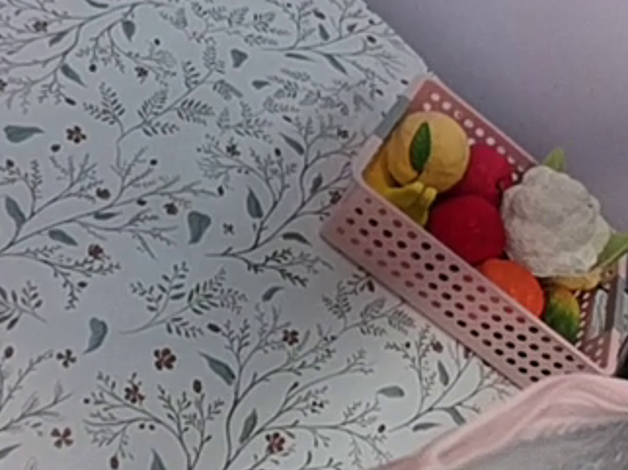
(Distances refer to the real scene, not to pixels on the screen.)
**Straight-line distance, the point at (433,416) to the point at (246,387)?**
about 164 millimetres

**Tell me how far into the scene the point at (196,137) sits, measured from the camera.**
about 576 millimetres

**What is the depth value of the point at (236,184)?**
about 568 millimetres

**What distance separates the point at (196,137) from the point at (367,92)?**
about 247 millimetres

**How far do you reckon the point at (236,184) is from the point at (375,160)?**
about 127 millimetres

